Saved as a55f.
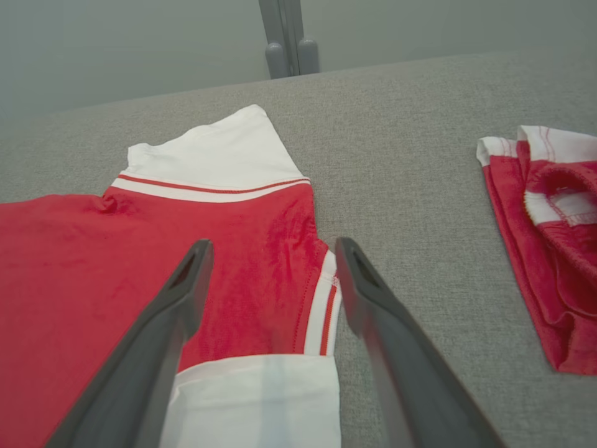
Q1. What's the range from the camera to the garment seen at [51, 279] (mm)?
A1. about 213 millimetres

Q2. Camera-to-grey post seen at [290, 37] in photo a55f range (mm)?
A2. about 625 millimetres

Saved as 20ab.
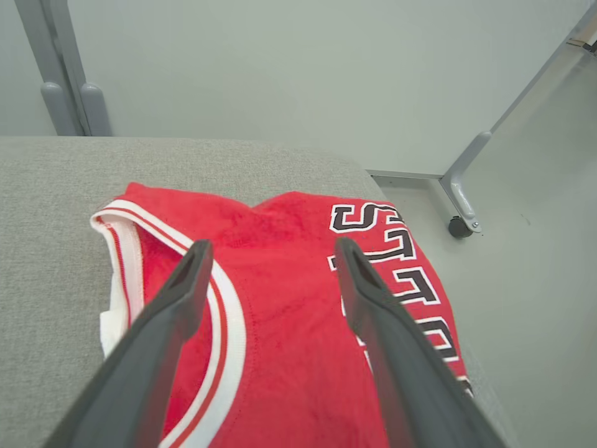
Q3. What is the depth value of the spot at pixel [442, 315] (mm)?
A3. about 205 millimetres

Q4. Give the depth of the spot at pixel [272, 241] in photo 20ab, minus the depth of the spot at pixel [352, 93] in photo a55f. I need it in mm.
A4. -83 millimetres

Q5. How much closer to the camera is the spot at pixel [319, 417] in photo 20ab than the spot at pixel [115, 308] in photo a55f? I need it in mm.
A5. 29 millimetres

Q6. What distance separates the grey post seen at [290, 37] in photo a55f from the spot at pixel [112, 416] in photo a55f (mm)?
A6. about 710 millimetres

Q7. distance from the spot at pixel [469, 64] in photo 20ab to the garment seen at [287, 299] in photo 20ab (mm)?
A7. about 763 millimetres

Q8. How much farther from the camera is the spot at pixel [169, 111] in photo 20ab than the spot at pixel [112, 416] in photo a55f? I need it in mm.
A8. 585 millimetres

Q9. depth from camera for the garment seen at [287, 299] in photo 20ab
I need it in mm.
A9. about 190 millimetres

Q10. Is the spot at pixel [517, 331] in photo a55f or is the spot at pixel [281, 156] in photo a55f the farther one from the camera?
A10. the spot at pixel [281, 156] in photo a55f

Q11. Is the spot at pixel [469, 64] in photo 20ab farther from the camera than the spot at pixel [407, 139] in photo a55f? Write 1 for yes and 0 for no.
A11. 1

